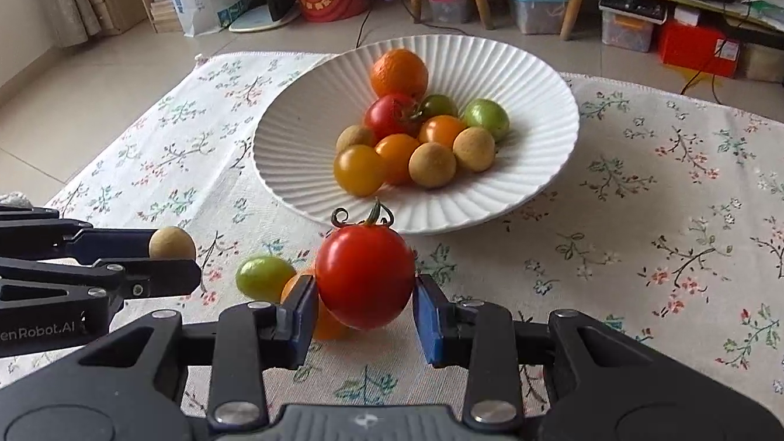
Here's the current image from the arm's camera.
Input: Which way could the red tomato at x=363, y=263 slide in the image and risk hitting the green fruit at x=483, y=113, right or left?
1) left 2) right
Output: 2
Input: Relative to the green fruit at x=483, y=113, does the red tomato at x=363, y=263 belong to the background or the foreground of the shot?
1) the background 2) the foreground
Output: 2
Input: Trimming the image from the top edge downward, which of the red tomato at x=363, y=263 or the green fruit at x=483, y=113 stays visible longer?
1) the green fruit 2) the red tomato
Output: 2
Input: Compared with the red tomato at x=363, y=263, does the green fruit at x=483, y=113 need the focus ring turned more toward minimum focus?
1) yes 2) no
Output: 2
Input: Seen from the camera, which direction should I sweep my arm to get from the red tomato at x=363, y=263 over to the green fruit at x=483, y=113: left or right?
1) left 2) right
Output: 2
